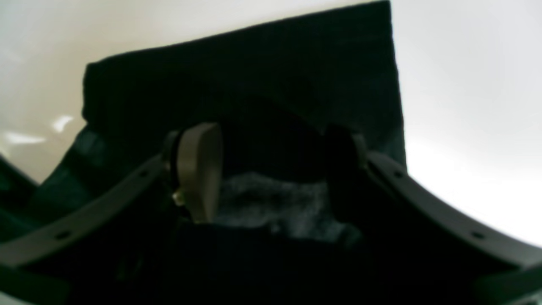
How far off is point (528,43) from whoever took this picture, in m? 0.134 m.
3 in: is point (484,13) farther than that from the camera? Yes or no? Yes.
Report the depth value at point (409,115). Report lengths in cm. 14.6 cm.
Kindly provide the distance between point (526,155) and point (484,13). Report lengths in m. 0.089 m.
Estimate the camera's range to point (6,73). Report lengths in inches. 7.9 in.
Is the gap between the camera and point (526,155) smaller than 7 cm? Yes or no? No.
